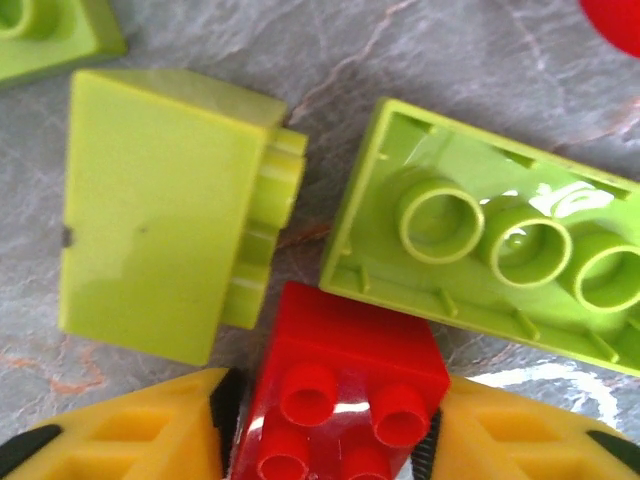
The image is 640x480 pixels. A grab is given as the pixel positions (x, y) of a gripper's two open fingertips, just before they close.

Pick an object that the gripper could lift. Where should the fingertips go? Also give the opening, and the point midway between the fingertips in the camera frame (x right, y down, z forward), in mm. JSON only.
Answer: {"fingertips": [[61, 138], [370, 225]], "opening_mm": 52, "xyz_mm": [-16, -9, 65]}

